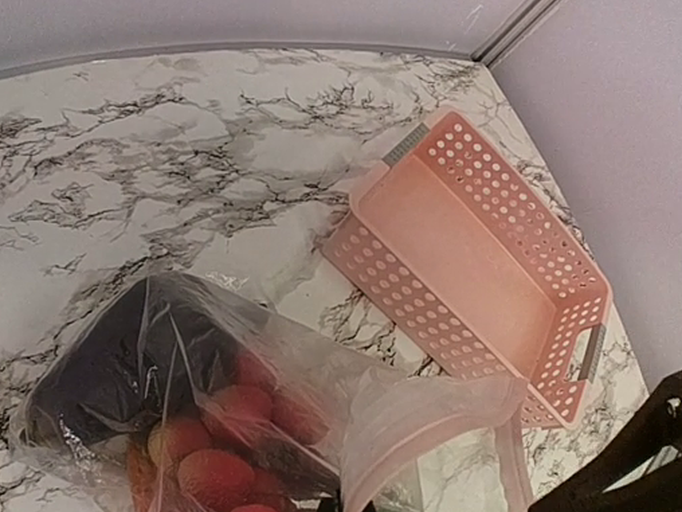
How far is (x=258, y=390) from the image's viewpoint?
247mm

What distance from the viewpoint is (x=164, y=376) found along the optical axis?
9.50 inches

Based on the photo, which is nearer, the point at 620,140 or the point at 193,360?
the point at 193,360

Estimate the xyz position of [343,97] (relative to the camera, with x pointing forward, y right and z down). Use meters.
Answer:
(0.509, 0.002, -0.185)

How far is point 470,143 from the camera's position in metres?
0.471

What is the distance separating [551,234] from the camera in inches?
18.86

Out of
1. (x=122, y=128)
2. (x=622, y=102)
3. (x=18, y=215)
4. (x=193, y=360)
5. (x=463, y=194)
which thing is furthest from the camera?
(x=622, y=102)

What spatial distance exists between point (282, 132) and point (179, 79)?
0.121 metres

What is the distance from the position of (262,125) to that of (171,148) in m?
0.099

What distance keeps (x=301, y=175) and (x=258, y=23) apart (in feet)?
0.677

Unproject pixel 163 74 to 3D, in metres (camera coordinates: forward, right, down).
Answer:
(0.411, -0.179, -0.185)

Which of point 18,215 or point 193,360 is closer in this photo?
point 193,360

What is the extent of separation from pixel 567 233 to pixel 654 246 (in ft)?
0.802

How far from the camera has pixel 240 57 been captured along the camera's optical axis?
46.6cm

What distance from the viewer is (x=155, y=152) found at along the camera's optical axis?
37.5 cm

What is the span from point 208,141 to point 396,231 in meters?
0.205

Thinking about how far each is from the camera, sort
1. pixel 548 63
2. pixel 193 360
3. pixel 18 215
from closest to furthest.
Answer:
pixel 193 360
pixel 18 215
pixel 548 63

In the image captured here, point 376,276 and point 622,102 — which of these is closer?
point 376,276

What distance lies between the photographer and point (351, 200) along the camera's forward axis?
0.351m

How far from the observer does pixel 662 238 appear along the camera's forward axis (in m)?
0.561

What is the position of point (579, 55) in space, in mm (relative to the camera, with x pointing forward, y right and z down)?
(601, 373, -320)

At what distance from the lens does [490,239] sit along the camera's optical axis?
519mm

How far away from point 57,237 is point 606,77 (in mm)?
727
